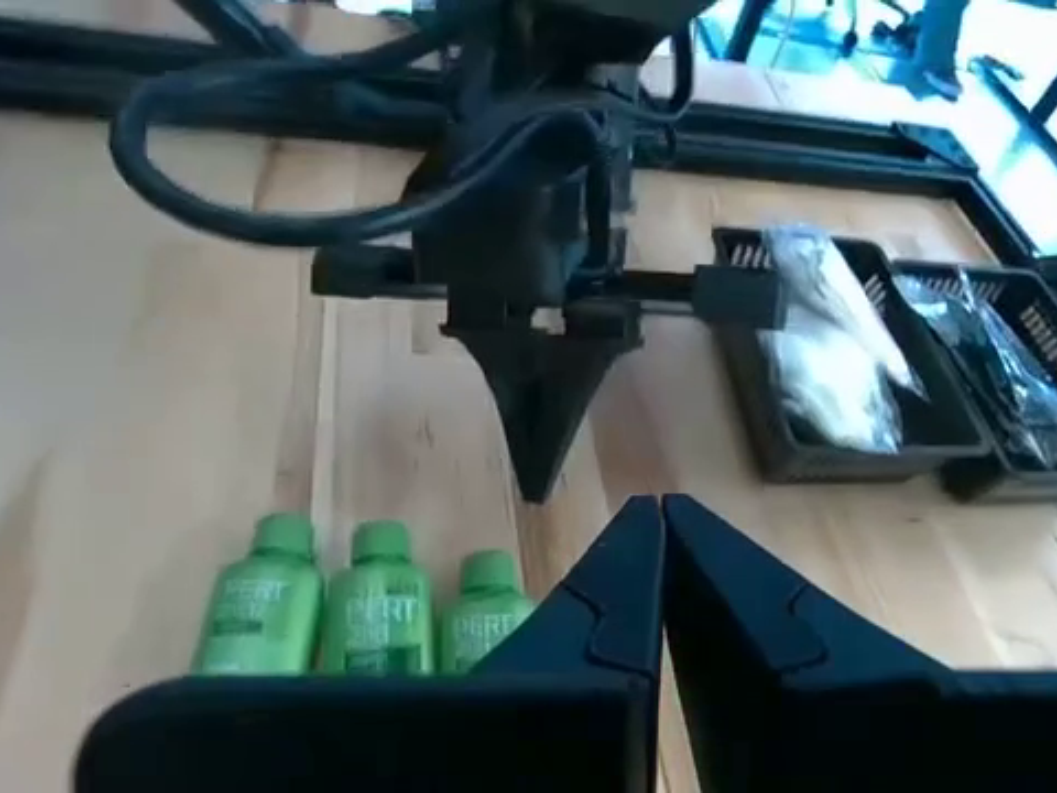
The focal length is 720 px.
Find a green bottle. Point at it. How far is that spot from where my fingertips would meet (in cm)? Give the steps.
Where the fingertips would meet: pixel (673, 519), depth ≈ 10.9 cm
Green bottle: pixel (263, 613), depth ≈ 24.9 cm
Forward = object depth - fingertip depth = 24.9 - 10.9 = 14.0 cm
Right of the fingertips ≈ -13.0 cm
Down from the fingertips ≈ 5.7 cm
Straight-line distance = √(forward² + right² + down²) = √(14.0² + (-13.0)² + 5.7²) = 19.9 cm
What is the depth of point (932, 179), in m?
0.586
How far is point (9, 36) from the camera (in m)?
0.420
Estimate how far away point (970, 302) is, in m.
0.407
